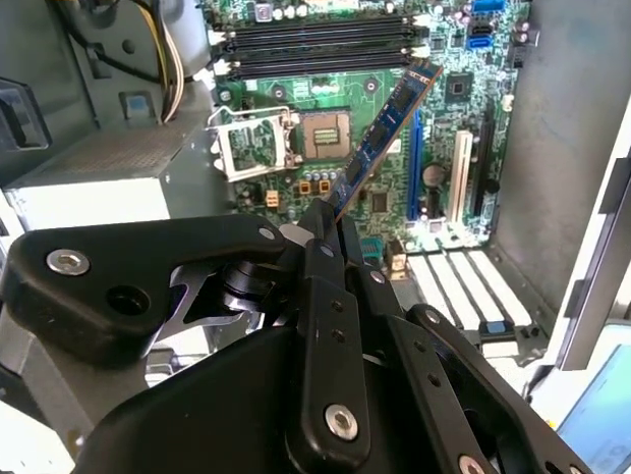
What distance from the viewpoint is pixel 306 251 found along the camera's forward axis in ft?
0.397

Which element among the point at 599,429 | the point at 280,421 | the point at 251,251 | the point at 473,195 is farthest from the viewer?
the point at 599,429

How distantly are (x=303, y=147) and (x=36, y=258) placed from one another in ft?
0.960

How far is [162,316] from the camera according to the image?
72mm

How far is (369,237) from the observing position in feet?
1.304

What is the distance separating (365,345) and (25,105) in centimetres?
19.9

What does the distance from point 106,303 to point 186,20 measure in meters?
0.302

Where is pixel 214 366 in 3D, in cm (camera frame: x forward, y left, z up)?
(7.0, 1.8, -2.3)

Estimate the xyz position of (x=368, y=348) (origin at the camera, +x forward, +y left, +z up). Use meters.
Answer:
(0.098, -0.013, -0.027)

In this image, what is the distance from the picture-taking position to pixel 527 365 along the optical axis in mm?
274

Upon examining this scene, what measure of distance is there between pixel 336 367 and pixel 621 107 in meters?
0.246

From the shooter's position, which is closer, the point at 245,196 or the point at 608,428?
the point at 245,196

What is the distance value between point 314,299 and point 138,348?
38 millimetres

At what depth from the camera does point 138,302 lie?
2.94 inches

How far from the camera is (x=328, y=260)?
0.389 feet

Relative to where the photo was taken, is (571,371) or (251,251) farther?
(571,371)

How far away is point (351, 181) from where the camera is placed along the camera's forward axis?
0.151 meters

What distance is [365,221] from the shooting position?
38.9 cm

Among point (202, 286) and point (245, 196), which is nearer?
point (202, 286)

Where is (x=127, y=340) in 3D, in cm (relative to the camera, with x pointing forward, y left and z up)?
(6.7, 3.2, -1.7)

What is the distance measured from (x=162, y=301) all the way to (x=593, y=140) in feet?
0.906

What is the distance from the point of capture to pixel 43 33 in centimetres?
27.0

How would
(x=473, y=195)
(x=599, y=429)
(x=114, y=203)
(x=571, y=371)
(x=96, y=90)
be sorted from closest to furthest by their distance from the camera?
(x=114, y=203) → (x=571, y=371) → (x=96, y=90) → (x=473, y=195) → (x=599, y=429)
